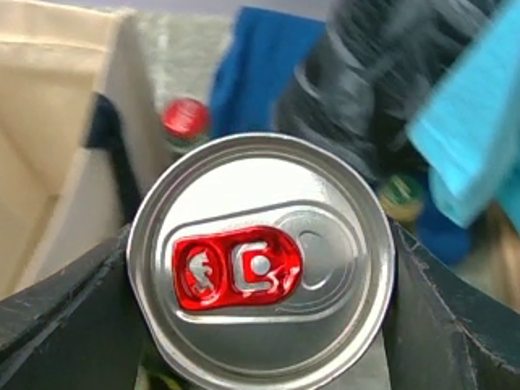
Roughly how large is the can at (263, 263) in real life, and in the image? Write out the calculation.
Actual size ≈ 5.1 cm
Endpoints: (207, 144), (320, 386)
Size in pixels = √((320 - 207)² + (386 - 144)²) = 267 px
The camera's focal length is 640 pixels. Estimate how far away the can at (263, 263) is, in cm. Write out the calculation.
Distance from the camera = focal length × actual size / size in pixels = 640 × 5.1 / 267 = 12.2 cm
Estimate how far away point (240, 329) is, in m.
0.121
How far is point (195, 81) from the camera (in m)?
0.704
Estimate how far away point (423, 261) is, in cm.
11.6
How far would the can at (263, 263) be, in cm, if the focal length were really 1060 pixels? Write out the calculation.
Distance from the camera = focal length × actual size / size in pixels = 1060 × 5.1 / 267 = 20.2 cm
